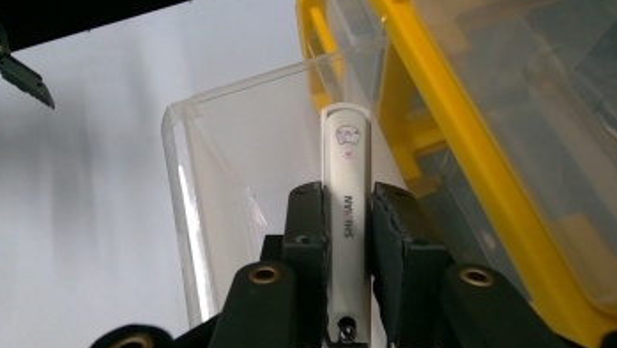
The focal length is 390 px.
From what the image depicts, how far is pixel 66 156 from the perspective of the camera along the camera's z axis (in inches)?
15.21

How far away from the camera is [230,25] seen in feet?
1.501

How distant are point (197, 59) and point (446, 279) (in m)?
0.426

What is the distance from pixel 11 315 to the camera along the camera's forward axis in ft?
1.043

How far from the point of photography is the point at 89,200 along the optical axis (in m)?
0.365

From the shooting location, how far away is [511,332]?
2.13 inches

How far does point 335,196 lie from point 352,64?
91 mm

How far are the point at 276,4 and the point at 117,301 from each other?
0.369 metres

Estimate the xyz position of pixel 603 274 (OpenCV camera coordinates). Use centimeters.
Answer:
(7.5, 2.6, 9.6)

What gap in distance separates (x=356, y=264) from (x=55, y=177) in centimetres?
38.8

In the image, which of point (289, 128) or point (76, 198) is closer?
point (289, 128)

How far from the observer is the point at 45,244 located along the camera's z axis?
346 millimetres

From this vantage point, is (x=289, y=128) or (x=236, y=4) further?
(x=236, y=4)

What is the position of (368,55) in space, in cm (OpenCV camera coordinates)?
(2.6, -5.0, 16.5)

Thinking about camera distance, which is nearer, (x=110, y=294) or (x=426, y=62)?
(x=426, y=62)

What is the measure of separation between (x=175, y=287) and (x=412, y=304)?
0.293 meters

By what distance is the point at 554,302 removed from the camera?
0.323 feet

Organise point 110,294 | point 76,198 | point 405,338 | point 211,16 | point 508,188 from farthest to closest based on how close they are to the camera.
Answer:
point 211,16 > point 76,198 > point 110,294 > point 508,188 > point 405,338

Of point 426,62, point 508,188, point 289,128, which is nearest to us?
point 508,188

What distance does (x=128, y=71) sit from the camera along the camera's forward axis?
43.1 centimetres

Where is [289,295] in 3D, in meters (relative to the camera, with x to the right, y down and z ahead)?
(-0.003, 0.020, 0.063)

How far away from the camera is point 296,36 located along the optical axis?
17.66 inches

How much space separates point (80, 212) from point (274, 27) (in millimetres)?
289
